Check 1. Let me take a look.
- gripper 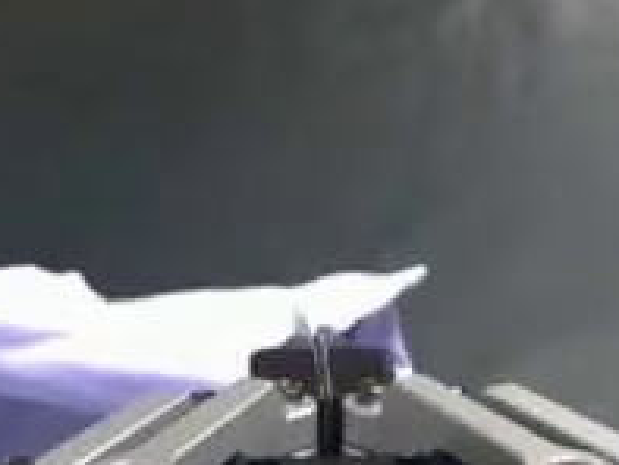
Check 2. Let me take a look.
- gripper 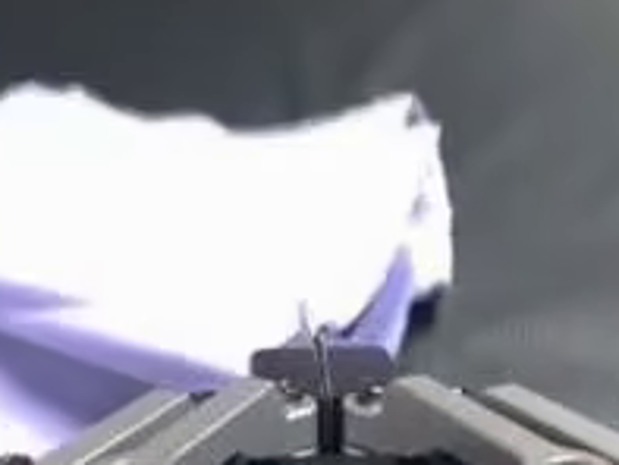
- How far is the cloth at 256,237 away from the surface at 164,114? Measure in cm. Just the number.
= 7.7
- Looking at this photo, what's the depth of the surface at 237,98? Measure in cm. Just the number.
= 35.6
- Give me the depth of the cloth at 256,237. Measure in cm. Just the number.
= 29.7
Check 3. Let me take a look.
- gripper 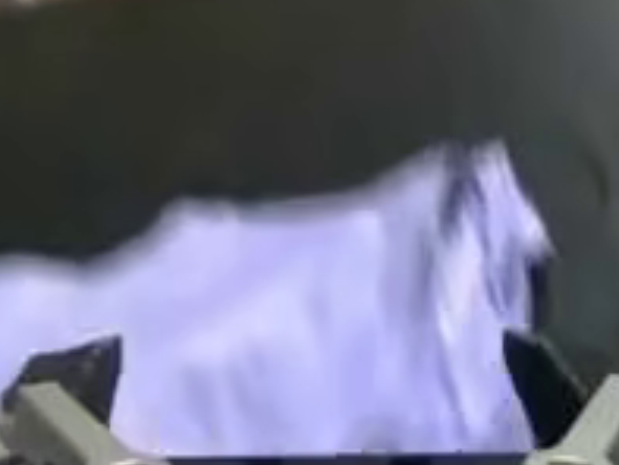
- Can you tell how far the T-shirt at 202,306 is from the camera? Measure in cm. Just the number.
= 36.8
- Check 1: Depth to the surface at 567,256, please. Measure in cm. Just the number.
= 35.4
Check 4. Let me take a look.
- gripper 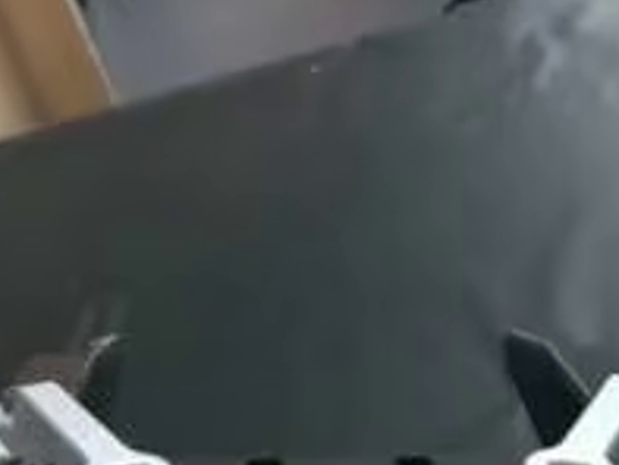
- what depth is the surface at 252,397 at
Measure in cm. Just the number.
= 39.1
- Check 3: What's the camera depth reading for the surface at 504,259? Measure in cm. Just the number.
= 34.9
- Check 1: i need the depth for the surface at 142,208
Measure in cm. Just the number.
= 38.2
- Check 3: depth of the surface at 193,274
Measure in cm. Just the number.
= 38.9
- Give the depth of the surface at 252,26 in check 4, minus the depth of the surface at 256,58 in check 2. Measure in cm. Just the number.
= 282.3
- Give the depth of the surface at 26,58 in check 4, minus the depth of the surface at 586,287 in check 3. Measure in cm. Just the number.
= 215.7
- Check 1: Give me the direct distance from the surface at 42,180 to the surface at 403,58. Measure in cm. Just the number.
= 15.7
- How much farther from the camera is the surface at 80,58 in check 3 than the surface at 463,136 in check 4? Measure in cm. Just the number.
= 14.8
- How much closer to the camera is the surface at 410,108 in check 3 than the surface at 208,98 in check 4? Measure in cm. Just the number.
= 15.5
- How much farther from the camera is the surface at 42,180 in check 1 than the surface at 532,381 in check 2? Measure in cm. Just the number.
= 11.4
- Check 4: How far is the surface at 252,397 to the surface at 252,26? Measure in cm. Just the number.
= 289.2
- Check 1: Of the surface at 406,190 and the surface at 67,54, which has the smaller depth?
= surface at 406,190
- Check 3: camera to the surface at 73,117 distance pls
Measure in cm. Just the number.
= 57.7
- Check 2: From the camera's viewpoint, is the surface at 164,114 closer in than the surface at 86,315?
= No
